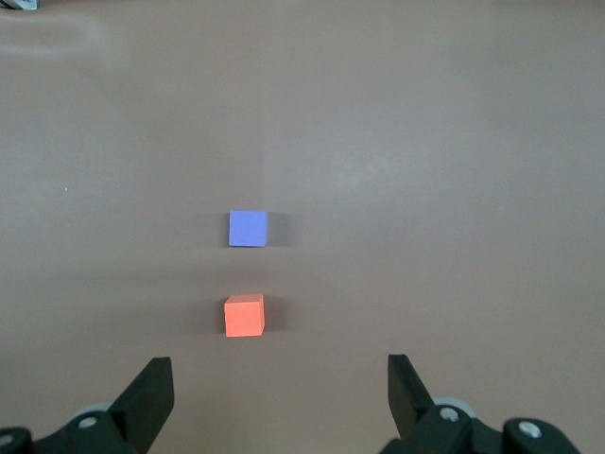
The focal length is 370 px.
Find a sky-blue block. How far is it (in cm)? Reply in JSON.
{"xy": [247, 224], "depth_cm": 63.1}
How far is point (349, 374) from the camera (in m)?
0.716
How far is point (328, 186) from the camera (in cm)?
68.9
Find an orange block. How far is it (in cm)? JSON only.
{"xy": [244, 309], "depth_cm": 64.4}
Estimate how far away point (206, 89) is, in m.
0.674
